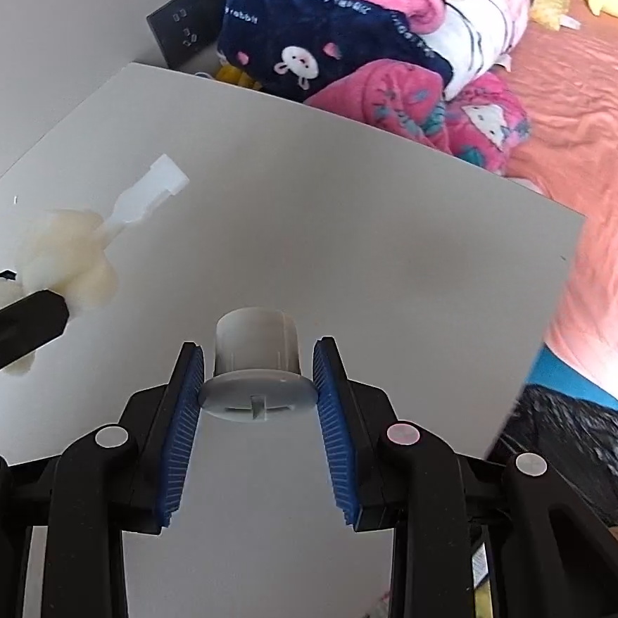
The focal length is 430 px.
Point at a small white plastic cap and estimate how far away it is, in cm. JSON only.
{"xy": [256, 384], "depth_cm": 10.2}
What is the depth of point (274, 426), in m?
0.209
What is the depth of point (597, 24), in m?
0.735
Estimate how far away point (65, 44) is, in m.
0.405
